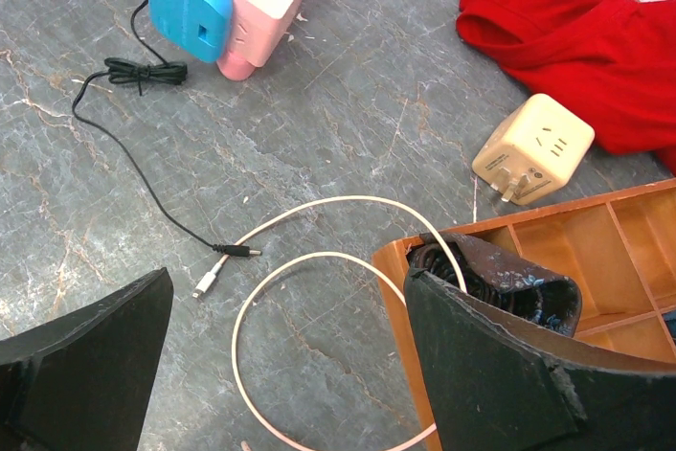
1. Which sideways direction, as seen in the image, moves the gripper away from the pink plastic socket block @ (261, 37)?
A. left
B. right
B
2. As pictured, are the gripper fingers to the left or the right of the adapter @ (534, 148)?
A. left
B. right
A
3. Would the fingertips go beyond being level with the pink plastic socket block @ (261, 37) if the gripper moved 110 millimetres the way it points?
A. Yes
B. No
B
